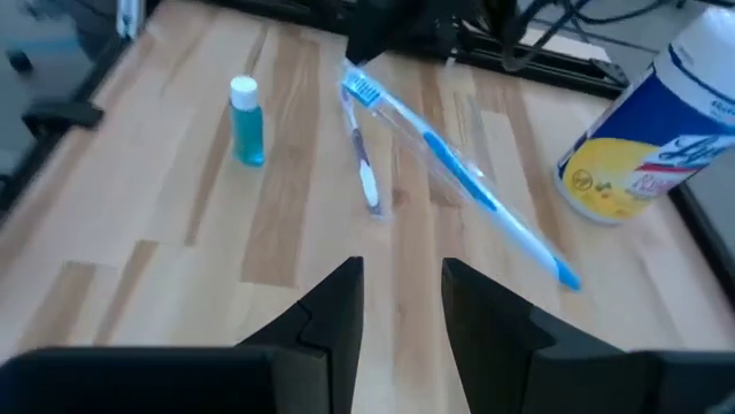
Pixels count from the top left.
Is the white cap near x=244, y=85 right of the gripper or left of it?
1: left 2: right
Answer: 1: left
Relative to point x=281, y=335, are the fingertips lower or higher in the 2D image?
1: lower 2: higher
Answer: 2: higher
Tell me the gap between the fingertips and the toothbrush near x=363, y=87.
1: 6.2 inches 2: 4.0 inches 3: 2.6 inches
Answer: 1: 6.2 inches
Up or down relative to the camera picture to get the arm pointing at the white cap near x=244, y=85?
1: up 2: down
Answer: 1: up
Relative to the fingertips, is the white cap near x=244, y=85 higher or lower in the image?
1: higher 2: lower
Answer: 1: higher
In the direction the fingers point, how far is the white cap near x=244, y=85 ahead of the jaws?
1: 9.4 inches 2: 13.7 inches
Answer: 1: 9.4 inches
